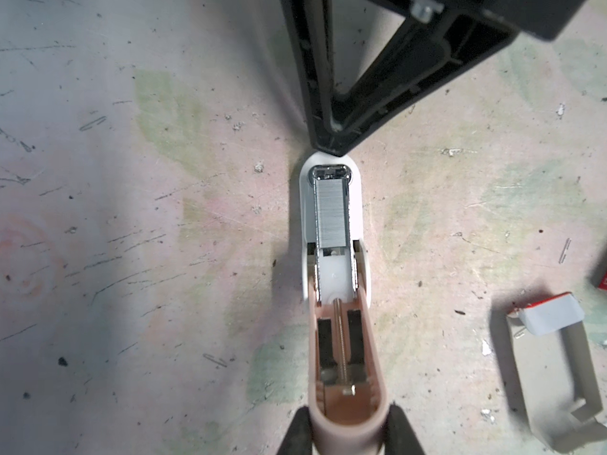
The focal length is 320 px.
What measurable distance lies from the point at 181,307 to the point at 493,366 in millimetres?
153

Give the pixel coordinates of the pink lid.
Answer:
(344,367)

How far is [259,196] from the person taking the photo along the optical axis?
0.154 metres

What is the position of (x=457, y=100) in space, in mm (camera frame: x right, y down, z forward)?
(74, -56, 145)

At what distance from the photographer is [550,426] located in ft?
0.468

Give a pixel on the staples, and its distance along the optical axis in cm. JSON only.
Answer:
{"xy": [332, 215], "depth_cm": 13.3}

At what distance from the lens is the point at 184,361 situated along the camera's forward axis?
0.159 meters

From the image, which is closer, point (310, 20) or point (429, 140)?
point (310, 20)

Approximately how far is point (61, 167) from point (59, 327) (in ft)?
0.221

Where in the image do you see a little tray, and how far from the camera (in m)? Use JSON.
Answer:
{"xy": [550, 367], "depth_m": 0.144}

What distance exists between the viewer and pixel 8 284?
164mm

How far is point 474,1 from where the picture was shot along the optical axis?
64 millimetres

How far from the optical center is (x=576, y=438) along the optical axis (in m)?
0.133

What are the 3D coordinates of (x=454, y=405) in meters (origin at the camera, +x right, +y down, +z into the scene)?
(0.076, 0.083, 0.149)

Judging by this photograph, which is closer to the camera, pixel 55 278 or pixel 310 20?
pixel 310 20

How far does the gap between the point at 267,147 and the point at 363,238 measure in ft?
0.196

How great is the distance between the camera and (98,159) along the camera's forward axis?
0.521 ft

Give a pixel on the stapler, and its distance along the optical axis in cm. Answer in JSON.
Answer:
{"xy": [333, 279], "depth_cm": 12.8}

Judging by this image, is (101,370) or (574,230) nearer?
(574,230)

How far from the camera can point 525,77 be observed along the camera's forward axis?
14.2 centimetres

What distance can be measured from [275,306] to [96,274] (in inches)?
3.21
